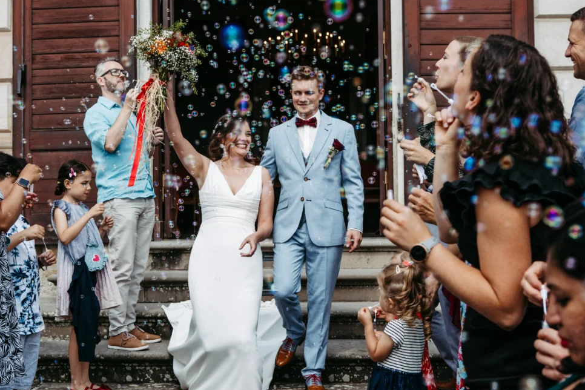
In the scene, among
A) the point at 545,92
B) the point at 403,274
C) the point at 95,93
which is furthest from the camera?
the point at 95,93

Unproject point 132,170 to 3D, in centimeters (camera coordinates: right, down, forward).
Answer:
(-120, -18, 430)

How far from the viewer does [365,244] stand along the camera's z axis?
18.4ft

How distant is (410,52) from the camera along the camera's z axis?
6036 millimetres

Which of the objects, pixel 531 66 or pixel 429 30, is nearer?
pixel 531 66

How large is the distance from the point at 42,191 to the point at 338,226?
140 inches

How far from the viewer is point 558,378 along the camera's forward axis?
1312 millimetres

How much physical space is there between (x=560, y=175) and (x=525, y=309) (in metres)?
0.37

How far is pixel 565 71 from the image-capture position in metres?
6.04

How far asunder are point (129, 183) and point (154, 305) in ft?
3.92

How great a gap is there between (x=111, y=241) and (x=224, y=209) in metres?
1.09

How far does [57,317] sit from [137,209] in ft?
3.41

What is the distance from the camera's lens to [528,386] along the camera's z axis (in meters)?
1.47

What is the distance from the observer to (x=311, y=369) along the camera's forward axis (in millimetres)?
3898

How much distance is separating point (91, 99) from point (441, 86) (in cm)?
426

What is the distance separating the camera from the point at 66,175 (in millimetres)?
4039

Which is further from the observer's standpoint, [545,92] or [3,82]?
[3,82]

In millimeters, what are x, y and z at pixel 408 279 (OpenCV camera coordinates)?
(587, 428, 2901)

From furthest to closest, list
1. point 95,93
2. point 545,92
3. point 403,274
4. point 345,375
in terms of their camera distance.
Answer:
1. point 95,93
2. point 345,375
3. point 403,274
4. point 545,92

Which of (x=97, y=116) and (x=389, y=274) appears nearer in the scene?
(x=389, y=274)

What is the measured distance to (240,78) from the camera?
26.3ft

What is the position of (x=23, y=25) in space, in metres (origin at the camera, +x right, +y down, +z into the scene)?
(-2.87, -1.81, 6.12)

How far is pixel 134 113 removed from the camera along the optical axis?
4781 millimetres
